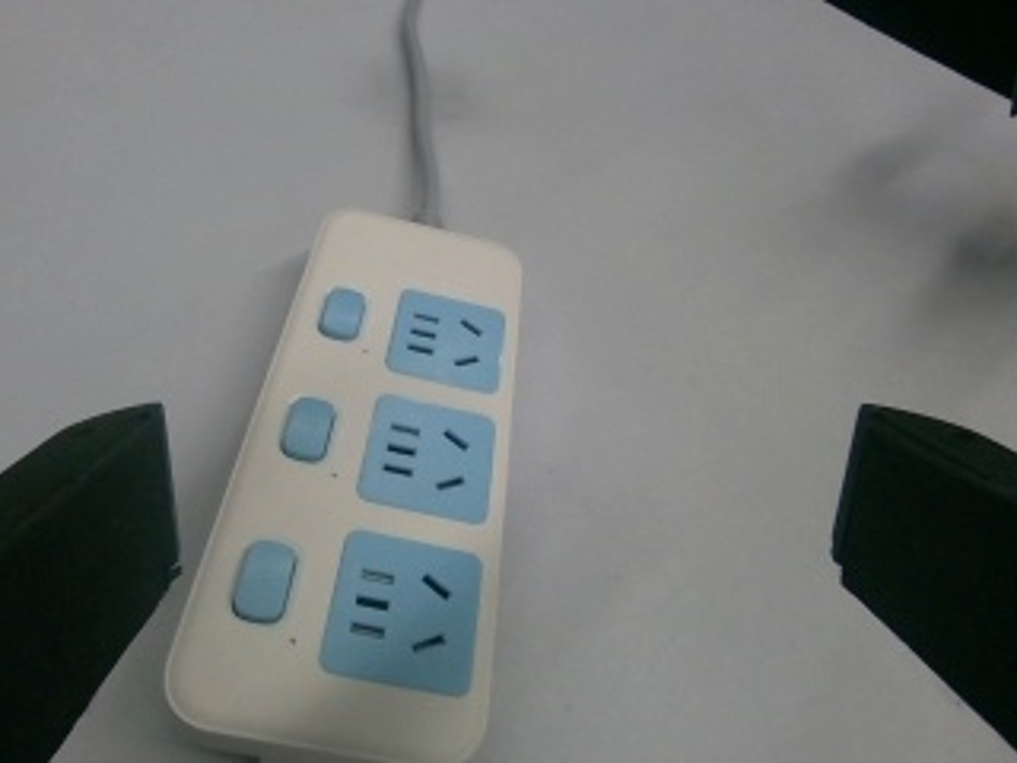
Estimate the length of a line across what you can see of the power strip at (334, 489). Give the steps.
Actual size ≈ 7.1 cm
Opposite edges: (233, 478), (504, 508)
Apparent size = √((504 - 233)² + (508 - 478)²) = 273 px
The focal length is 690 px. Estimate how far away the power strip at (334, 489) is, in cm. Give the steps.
Depth = focal length × actual size / apparent size = 690 × 7.1 / 273 = 17.9 cm
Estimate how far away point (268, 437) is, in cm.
18.5
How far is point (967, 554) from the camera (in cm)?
7.0
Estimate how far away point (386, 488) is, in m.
0.183
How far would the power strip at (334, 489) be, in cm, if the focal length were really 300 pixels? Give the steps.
Depth = focal length × actual size / apparent size = 300 × 7.1 / 273 = 7.8 cm
